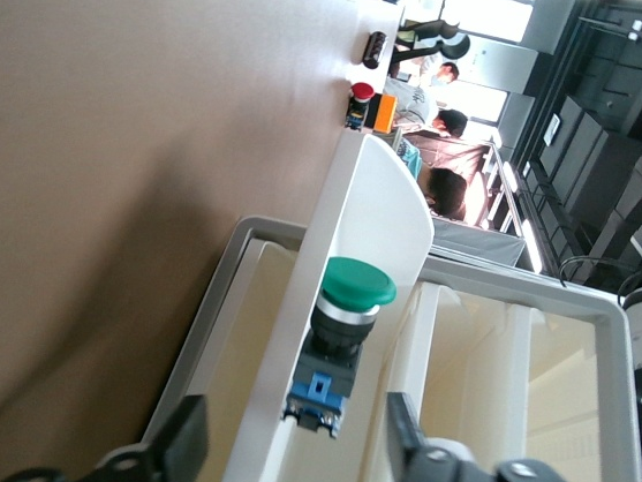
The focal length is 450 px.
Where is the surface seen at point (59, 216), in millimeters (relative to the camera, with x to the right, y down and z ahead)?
(-90, -9, 154)

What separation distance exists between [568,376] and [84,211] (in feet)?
1.16

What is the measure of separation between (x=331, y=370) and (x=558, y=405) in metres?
0.24

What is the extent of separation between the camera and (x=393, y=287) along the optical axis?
207 mm

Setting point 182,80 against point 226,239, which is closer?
point 182,80

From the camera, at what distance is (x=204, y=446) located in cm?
15.4

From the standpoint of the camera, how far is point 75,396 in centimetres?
19.1

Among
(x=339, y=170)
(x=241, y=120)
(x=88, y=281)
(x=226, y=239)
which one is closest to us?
(x=88, y=281)

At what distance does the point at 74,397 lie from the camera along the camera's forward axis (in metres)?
0.19

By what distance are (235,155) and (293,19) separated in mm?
128

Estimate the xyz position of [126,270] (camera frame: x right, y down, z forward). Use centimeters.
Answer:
(-8.9, 1.3, 20.4)

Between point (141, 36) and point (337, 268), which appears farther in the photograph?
point (337, 268)

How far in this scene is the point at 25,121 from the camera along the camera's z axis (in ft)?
0.43

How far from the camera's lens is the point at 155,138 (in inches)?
7.87

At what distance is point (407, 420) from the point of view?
0.13 meters

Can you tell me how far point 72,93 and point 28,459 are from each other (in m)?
0.14

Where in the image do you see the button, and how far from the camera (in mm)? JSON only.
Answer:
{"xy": [346, 310], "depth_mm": 202}

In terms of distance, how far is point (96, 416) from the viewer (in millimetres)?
211
